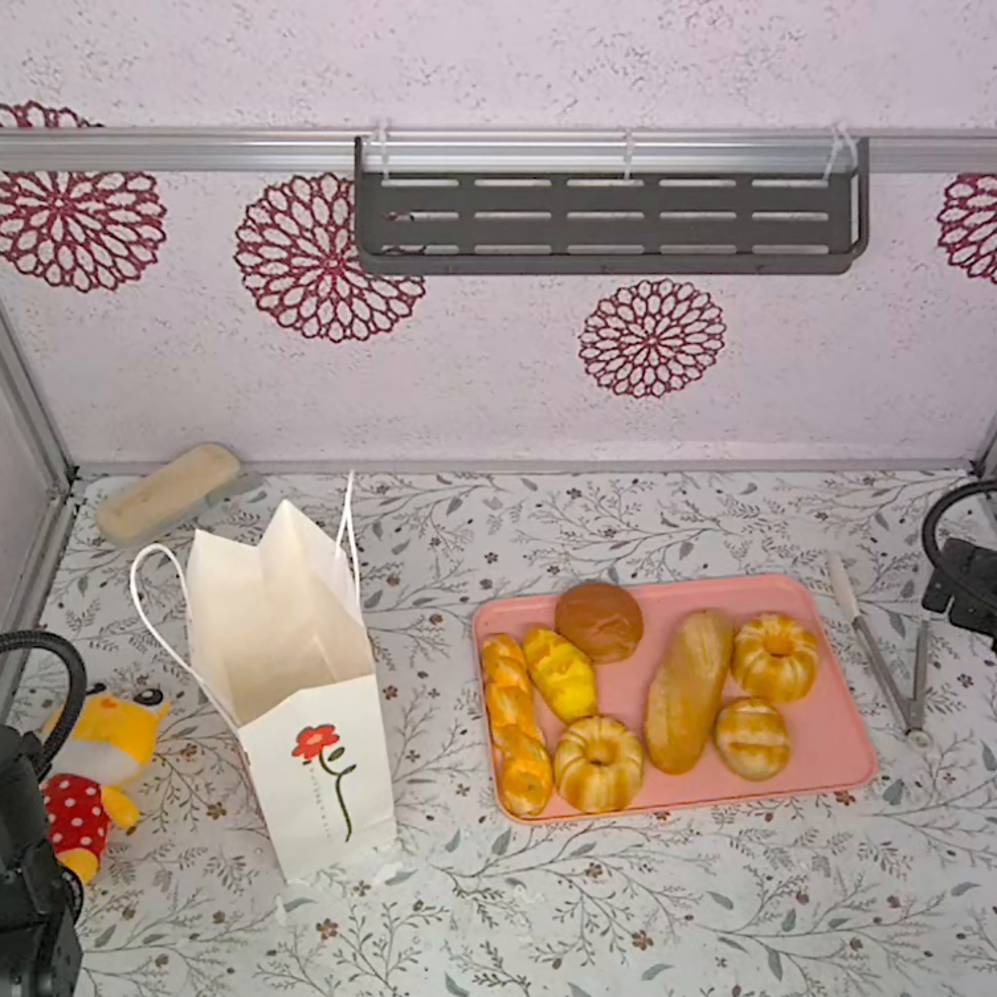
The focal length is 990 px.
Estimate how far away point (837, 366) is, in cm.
117.6
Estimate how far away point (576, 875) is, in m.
0.908
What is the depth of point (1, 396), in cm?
114.8
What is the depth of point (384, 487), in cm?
122.3
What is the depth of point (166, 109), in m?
0.932
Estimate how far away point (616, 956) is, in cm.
86.4
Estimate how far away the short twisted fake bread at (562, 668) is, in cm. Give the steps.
Real span ≈ 10.3 cm
Edge pixels: (534, 626), (589, 709)
Span in pixels = √((589 − 534)² + (709 − 626)²) = 100 px
Distance from the camera = focal length × real span / span in pixels = 990 × 10.3 / 100 = 102.0 cm
